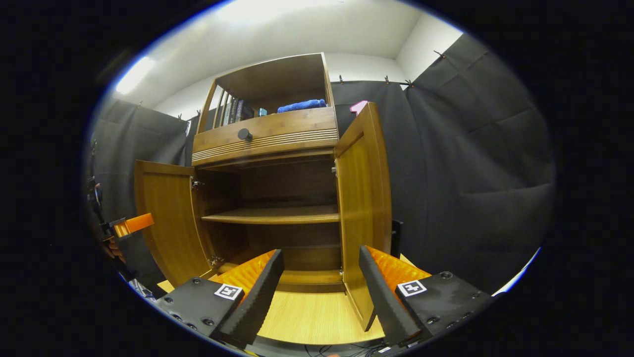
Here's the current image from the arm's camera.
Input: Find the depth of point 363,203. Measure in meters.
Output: 0.244 m
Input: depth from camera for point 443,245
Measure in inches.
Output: 29.9 in
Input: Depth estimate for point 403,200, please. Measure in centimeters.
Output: 97.6 cm
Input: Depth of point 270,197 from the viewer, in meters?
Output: 0.875 m
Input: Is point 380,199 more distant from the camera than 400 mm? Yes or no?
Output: No
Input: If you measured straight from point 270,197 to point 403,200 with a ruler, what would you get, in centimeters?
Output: 87.6 cm
